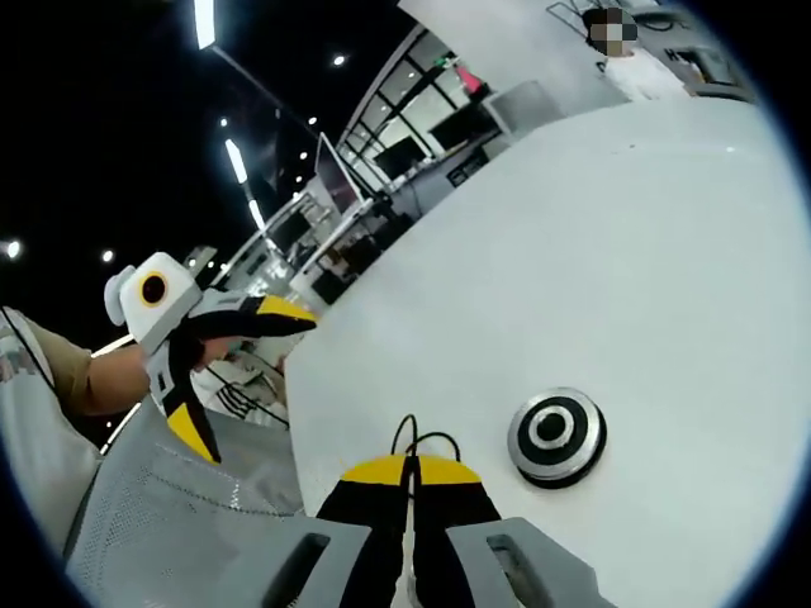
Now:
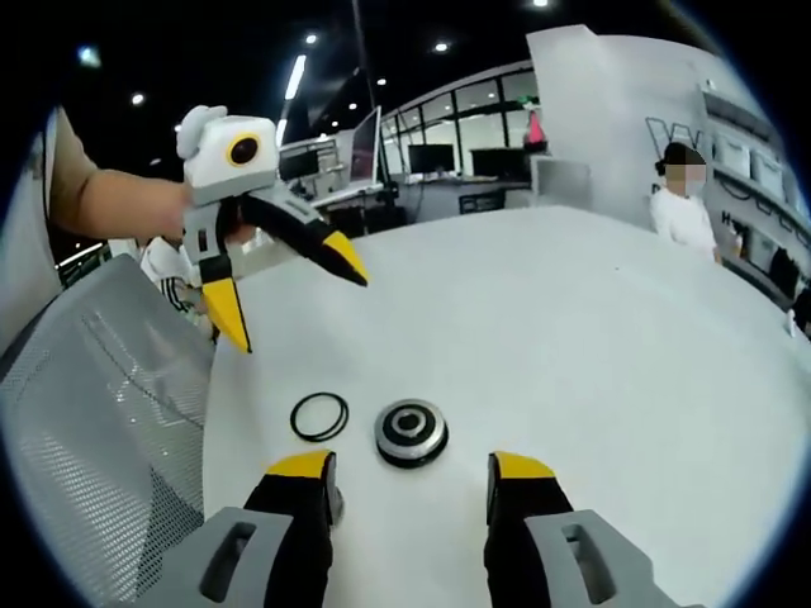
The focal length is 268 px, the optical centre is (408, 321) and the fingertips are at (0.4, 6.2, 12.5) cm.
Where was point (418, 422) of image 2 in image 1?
[565, 422]
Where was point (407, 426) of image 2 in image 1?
[552, 434]
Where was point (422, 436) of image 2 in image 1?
[576, 438]
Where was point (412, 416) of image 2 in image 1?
[552, 417]
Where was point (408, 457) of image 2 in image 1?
[568, 474]
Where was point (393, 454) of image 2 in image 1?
[549, 478]
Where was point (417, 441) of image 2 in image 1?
[572, 448]
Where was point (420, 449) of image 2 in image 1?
[581, 457]
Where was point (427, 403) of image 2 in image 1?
[563, 390]
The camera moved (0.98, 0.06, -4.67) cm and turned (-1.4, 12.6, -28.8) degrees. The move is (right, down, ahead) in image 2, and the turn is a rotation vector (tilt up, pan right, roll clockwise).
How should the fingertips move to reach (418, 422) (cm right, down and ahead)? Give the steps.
In image 1: (565, 422)
Lens distortion: too large to triangulate
Estimated depth ≈ 14.9 cm
Right of the camera ≈ 0.6 cm
Down from the camera ≈ 5.9 cm
Offset = (right, down, depth) - fingertips = (0.6, 5.9, 14.9) - (0.4, 6.2, 12.5) = (0.2, -0.3, 2.4) cm
Between the fingers? no
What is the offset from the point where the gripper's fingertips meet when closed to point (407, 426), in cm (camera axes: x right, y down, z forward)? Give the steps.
In image 1: (552, 434)
Lens distortion: too large to triangulate
Estimated depth ≈ 14.8 cm
Right of the camera ≈ -0.1 cm
Down from the camera ≈ 6.1 cm
Offset = (right, down, depth) - fingertips = (-0.1, 6.1, 14.8) - (0.4, 6.2, 12.5) = (-0.5, -0.1, 2.3) cm
Between the fingers? no
